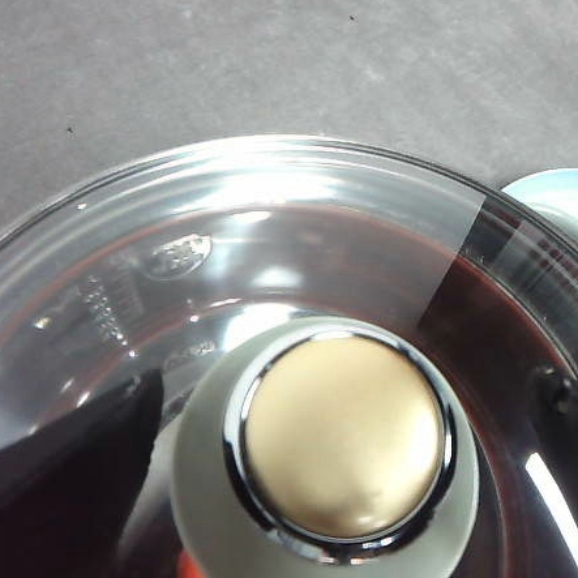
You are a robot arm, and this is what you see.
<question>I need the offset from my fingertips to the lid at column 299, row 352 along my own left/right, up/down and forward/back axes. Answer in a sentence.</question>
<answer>Travel 0.4 inches left, 0.5 inches up and 0.3 inches back.</answer>
